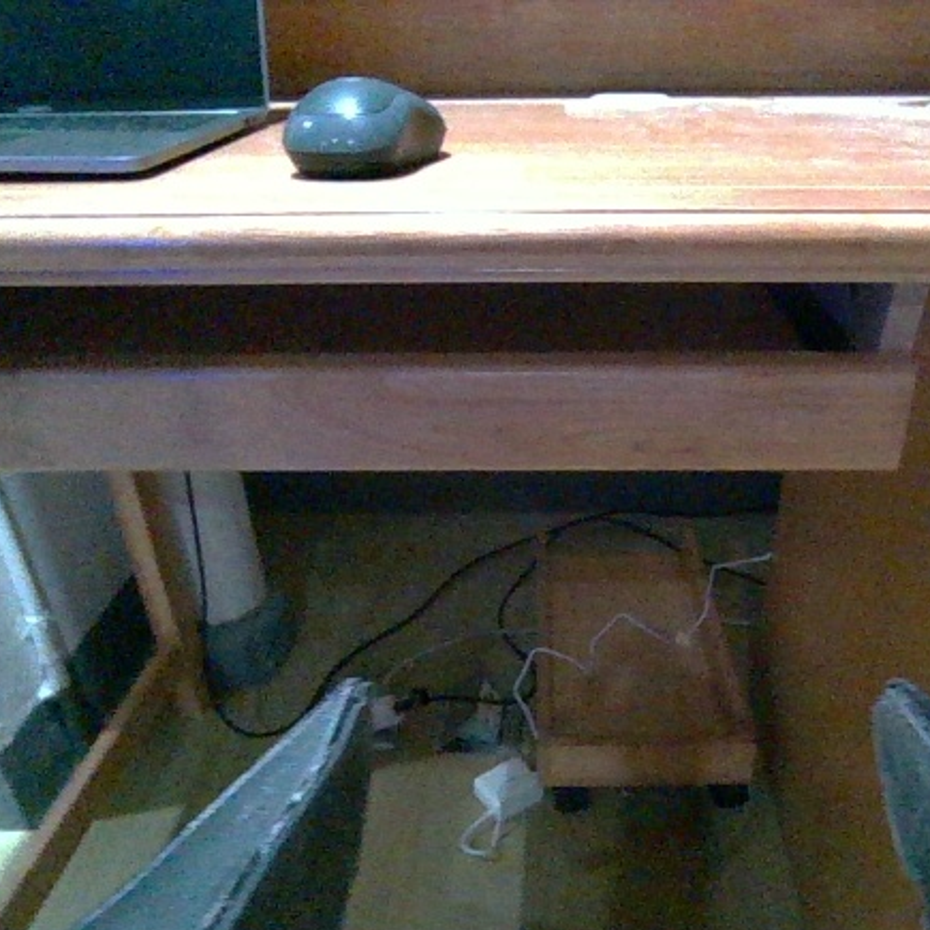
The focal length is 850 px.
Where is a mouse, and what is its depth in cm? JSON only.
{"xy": [366, 127], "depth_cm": 37.8}
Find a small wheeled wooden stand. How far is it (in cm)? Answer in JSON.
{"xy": [644, 665], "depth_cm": 109.3}
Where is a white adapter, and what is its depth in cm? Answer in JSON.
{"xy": [501, 789], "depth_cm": 99.6}
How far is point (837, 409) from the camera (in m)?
0.350
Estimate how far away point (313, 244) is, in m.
0.319
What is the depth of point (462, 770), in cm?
103.6
